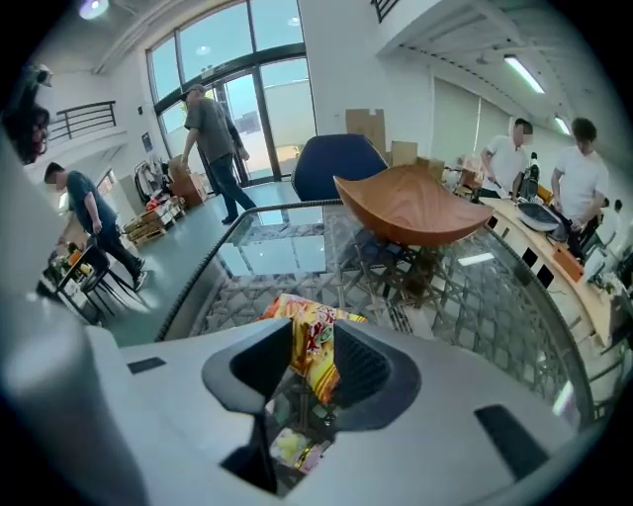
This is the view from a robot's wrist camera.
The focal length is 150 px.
(1) Along the viewing direction, how far away is the wooden bowl @ (x=410, y=208)? Use a full sentence.
Solution: In this image, the depth of the wooden bowl @ (x=410, y=208) is roughly 28.6 centimeters.
(2) What is the direct line distance between the wooden bowl @ (x=410, y=208) and pixel (x=251, y=185)? Use a full sentence.
Solution: Going straight from the wooden bowl @ (x=410, y=208) to pixel (x=251, y=185) covers 367.2 centimeters.
(3) If you measured from the camera, would pixel (x=365, y=291) or pixel (x=191, y=221) be closer? Use a full sentence.
Solution: In this photo, of pixel (x=365, y=291) and pixel (x=191, y=221), the one closer to the camera is pixel (x=365, y=291).
(4) distance from camera to pixel (x=375, y=253)? Use a full sentence.
Solution: Pixel (x=375, y=253) has a depth from the camera of 24.0 centimeters.
